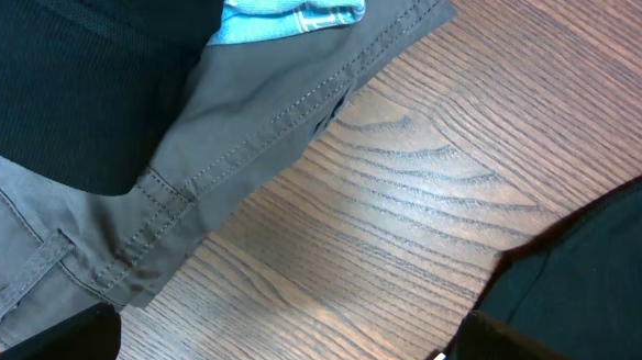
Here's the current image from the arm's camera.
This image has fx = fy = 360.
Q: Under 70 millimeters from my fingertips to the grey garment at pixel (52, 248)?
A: no
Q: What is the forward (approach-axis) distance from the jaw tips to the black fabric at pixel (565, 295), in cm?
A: roughly 9.4 centimeters
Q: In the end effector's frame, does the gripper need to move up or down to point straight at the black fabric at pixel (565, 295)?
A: down
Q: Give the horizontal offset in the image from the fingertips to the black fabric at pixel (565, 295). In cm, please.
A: 16.5 centimeters right
